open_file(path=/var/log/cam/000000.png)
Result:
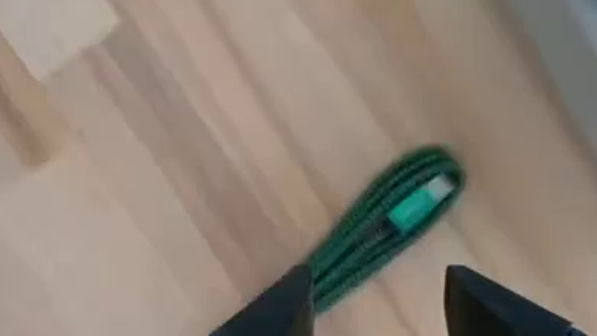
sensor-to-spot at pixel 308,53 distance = 195 mm
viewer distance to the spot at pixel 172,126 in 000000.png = 201 mm
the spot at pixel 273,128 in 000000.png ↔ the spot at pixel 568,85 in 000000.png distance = 118 mm
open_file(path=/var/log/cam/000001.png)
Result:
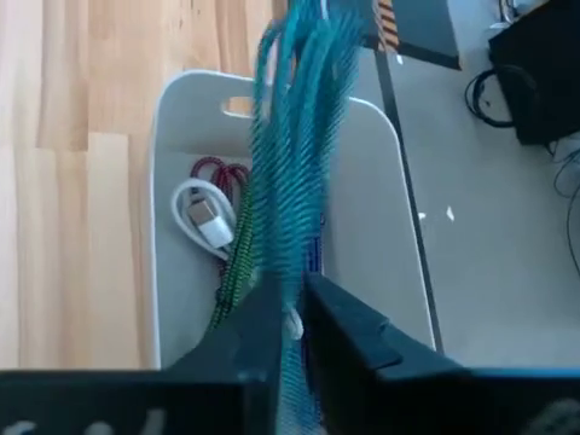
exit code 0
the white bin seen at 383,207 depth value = 234 mm
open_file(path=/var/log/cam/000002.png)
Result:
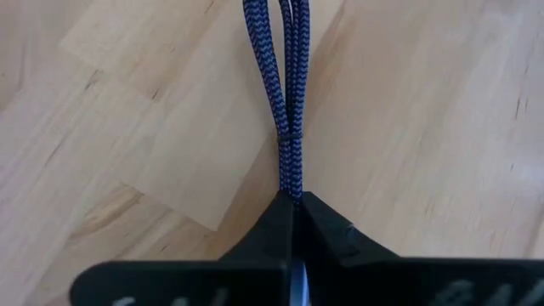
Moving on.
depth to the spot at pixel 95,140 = 97 mm
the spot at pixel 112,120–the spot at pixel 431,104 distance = 131 mm
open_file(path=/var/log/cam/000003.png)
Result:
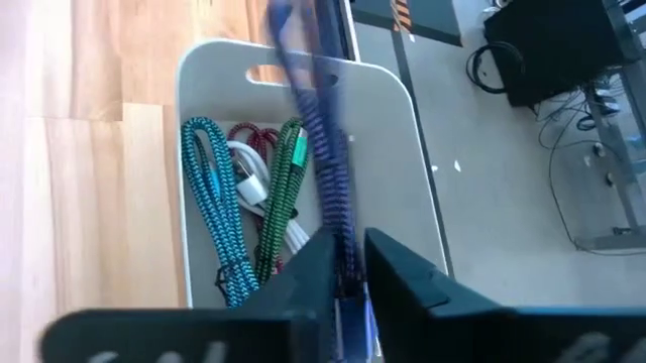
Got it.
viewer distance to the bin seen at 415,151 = 201 mm
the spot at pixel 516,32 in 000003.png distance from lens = 2027 mm
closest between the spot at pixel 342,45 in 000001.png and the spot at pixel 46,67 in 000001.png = The spot at pixel 342,45 in 000001.png
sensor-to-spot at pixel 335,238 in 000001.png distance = 272 mm
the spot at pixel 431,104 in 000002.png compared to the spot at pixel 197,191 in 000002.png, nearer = The spot at pixel 197,191 in 000002.png
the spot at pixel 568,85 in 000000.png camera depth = 187 mm
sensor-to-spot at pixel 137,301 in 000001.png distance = 217 mm
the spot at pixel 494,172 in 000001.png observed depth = 2023 mm
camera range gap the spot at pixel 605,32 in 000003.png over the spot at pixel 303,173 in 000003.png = 1463 mm
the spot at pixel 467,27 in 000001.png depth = 2189 mm
